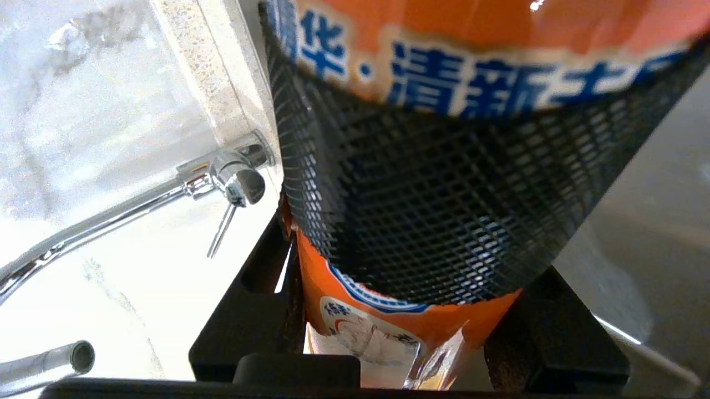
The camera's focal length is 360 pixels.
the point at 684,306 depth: 32.5 cm
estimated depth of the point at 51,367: 24.1 cm
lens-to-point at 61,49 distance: 37.3 cm
